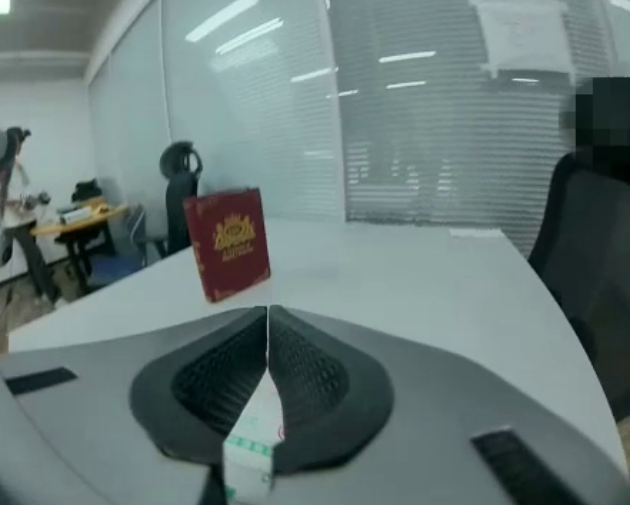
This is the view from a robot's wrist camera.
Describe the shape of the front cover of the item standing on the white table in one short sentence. The front cover is rectangular.
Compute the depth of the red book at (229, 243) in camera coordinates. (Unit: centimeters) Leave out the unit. 41
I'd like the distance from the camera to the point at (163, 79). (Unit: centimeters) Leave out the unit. 86
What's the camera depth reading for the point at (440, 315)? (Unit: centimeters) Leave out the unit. 37
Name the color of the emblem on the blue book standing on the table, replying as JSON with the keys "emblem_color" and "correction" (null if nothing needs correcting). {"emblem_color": "gold", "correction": "The book standing on the table is dark red, not blue."}
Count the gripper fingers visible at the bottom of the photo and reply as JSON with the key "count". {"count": 2}
